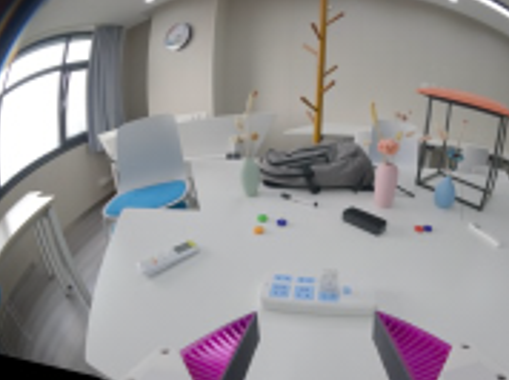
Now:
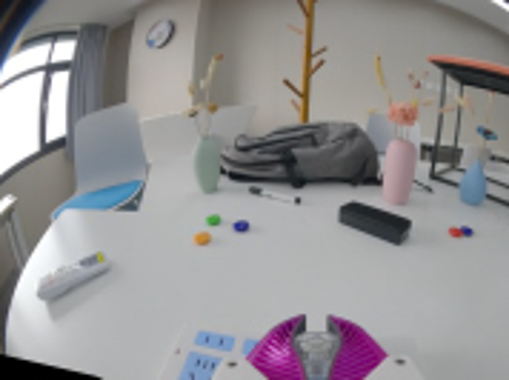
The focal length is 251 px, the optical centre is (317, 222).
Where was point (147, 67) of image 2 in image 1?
[167, 68]
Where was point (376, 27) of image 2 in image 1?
[383, 32]
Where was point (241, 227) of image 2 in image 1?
[282, 222]
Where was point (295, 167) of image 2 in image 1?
[313, 178]
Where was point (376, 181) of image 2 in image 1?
[371, 188]
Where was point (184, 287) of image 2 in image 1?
[255, 258]
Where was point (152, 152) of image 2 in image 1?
[183, 153]
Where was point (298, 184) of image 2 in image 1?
[315, 190]
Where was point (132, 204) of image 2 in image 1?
[184, 203]
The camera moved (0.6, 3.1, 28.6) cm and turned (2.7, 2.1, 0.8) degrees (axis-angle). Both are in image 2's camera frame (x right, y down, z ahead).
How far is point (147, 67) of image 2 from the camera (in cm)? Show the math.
Same point in image 1: (167, 68)
Lens distortion: too large to triangulate
Estimated depth ≈ 180.8 cm
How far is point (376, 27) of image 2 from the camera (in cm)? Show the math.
Same point in image 1: (383, 32)
Lens distortion: too large to triangulate
Estimated depth ≈ 207.8 cm
